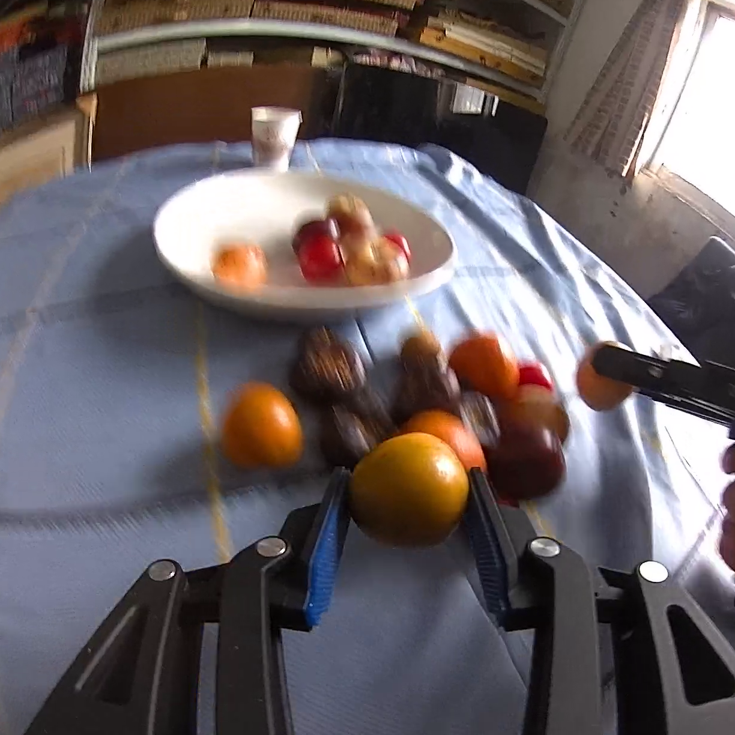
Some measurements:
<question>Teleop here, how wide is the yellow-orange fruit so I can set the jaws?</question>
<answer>approximately 3.5 cm</answer>
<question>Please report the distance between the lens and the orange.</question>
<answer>approximately 15.0 cm</answer>
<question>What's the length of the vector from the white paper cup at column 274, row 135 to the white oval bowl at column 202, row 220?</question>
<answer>approximately 23.0 cm</answer>
